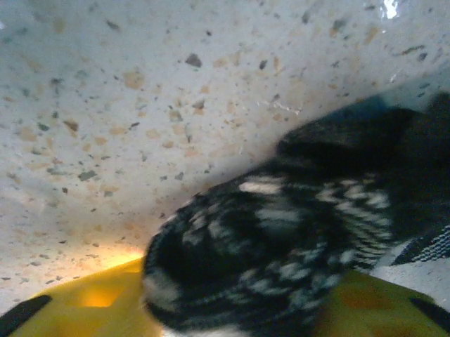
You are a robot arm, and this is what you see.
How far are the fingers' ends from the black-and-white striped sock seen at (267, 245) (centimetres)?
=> 3.6 cm
